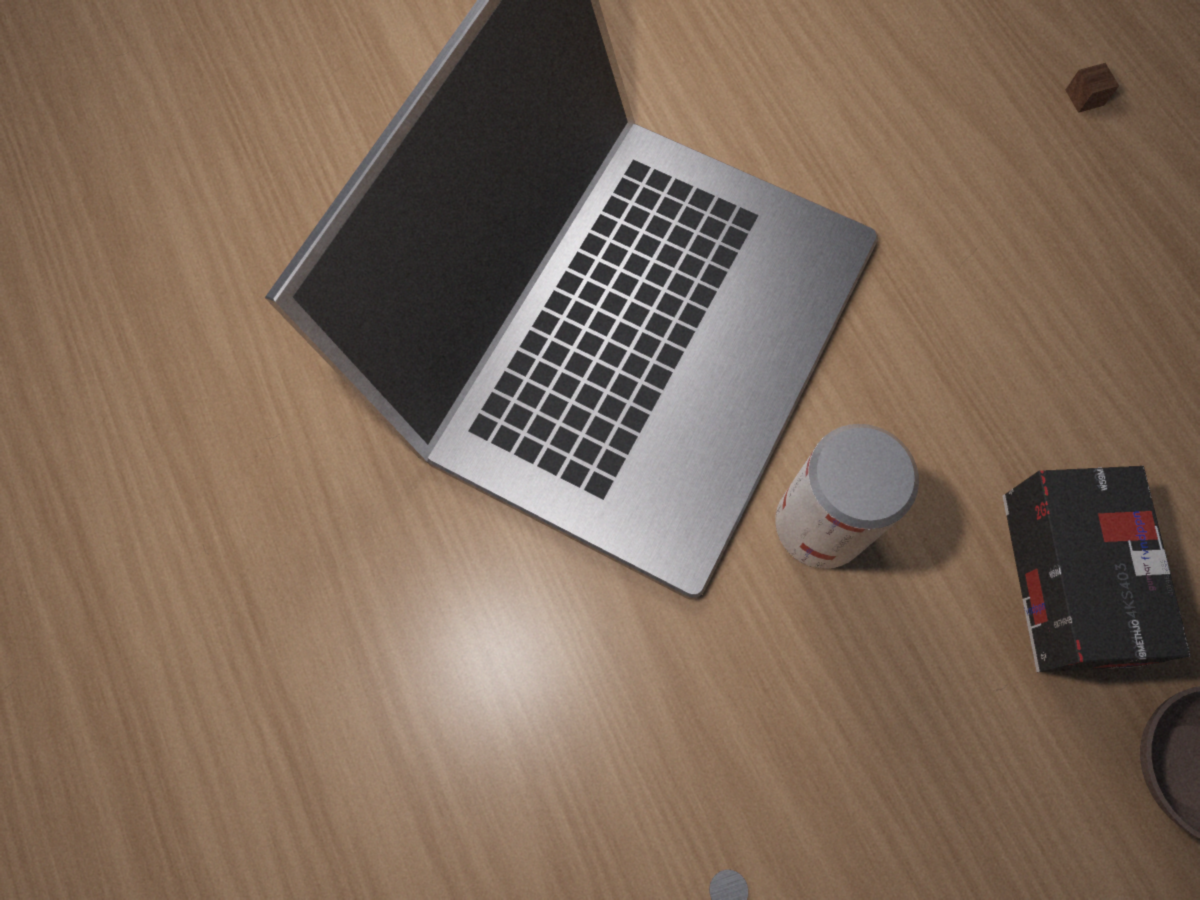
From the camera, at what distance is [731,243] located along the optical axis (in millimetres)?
748

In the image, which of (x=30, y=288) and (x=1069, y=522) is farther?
(x=30, y=288)

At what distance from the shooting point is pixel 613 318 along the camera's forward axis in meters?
0.726

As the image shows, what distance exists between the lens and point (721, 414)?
0.702m

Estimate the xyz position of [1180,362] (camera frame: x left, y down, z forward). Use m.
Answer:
(-0.441, -0.067, 0.731)

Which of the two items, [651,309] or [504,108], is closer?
[504,108]

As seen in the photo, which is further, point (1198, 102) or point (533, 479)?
point (1198, 102)

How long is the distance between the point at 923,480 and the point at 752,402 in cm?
13.6

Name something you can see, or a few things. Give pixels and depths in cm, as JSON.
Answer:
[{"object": "can", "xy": [846, 495], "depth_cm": 56.8}, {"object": "laptop", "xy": [572, 295], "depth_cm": 73.3}]

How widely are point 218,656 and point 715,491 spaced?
36.2 centimetres

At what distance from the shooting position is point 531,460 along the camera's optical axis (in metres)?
0.689

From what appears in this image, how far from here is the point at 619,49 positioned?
2.701ft

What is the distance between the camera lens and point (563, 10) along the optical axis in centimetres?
65.0

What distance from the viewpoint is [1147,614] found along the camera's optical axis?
1.991ft

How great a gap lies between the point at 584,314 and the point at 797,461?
0.193 metres

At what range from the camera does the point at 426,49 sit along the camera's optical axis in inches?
32.38

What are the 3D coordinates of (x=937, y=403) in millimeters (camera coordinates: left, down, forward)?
(-253, -35, 719)

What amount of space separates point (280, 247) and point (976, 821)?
65.3 cm
